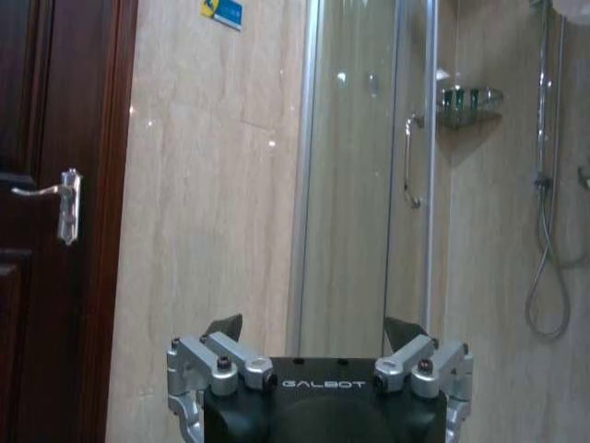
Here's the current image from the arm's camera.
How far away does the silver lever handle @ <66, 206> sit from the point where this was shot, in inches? roughly 31.2 inches
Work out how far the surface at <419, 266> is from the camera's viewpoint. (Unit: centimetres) roughly 65.2 centimetres
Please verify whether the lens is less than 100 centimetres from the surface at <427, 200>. yep
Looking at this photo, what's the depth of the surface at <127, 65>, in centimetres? roughly 76.6 centimetres
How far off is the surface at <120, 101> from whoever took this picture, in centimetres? roughly 75.9 centimetres
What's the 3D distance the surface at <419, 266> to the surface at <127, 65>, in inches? roughly 31.9 inches
